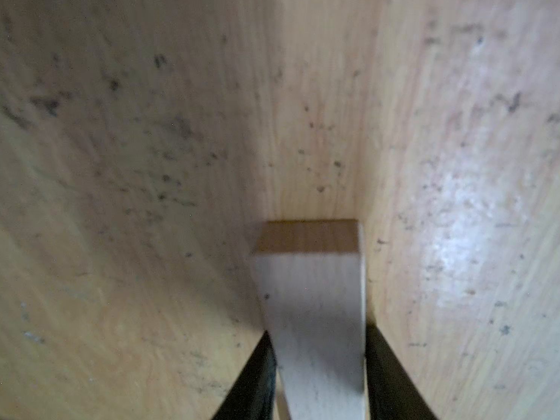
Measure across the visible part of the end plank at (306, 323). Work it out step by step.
Actual span ~ 2.9 cm
Edge pixels: (266, 325), (365, 322)
Span in the image = sqrt((365 - 266)**2 + (325 - 322)**2) = 99 px
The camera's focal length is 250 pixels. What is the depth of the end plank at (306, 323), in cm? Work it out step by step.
Distance from the camera = focal length * actual span / span in the image = 250 * 2.9 / 99 = 7.3 cm
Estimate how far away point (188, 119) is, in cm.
6.2
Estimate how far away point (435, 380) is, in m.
0.098
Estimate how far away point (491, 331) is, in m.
0.084
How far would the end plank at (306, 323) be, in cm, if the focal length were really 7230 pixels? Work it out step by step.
Distance from the camera = focal length * actual span / span in the image = 7230 * 2.9 / 99 = 211.8 cm
